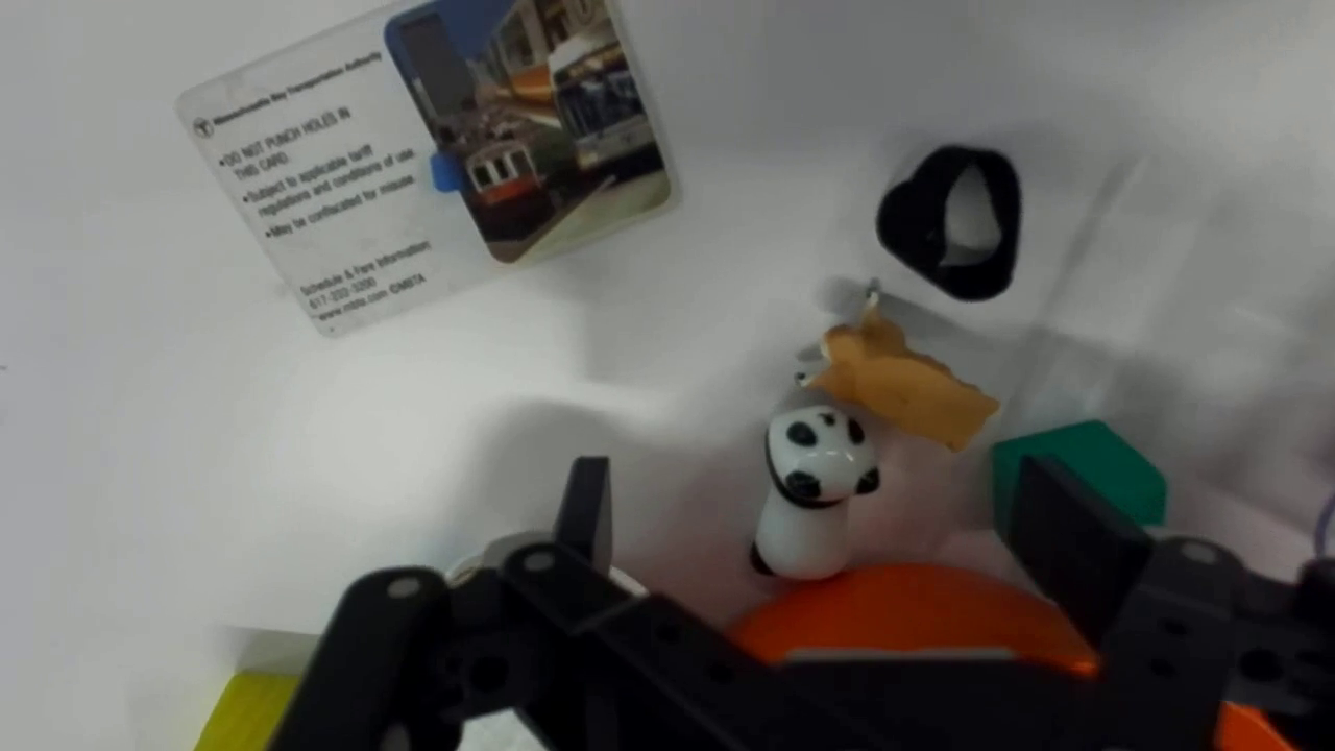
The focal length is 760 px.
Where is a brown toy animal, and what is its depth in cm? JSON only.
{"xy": [907, 391], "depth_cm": 17.0}
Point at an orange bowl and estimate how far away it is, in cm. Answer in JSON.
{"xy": [907, 606], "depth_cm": 19.1}
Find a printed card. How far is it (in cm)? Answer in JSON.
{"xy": [366, 199], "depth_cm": 15.7}
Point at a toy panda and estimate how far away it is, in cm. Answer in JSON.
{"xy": [809, 533], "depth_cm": 18.7}
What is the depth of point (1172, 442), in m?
0.203
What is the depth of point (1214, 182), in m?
0.169
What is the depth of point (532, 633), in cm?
10.9
